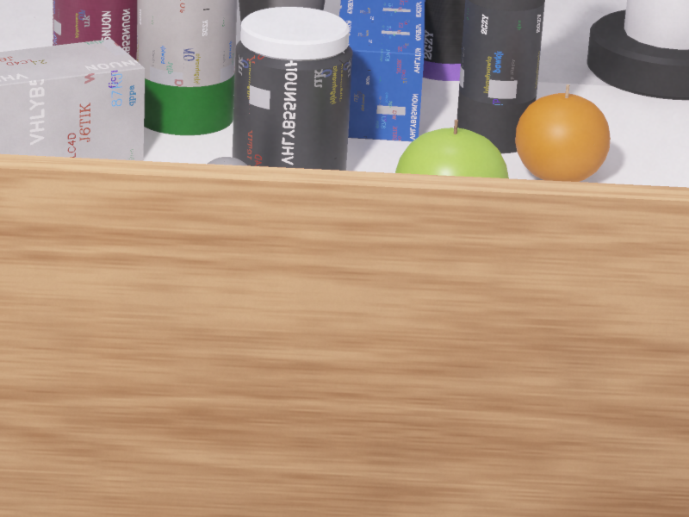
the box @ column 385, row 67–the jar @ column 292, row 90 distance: 0.14 meters
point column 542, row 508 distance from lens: 1.41 meters
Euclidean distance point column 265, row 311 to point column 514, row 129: 0.55 meters
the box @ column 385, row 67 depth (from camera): 1.86 meters
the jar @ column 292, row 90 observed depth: 1.74 meters
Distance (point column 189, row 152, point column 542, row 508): 0.54 meters
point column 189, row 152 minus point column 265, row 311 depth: 0.48 meters
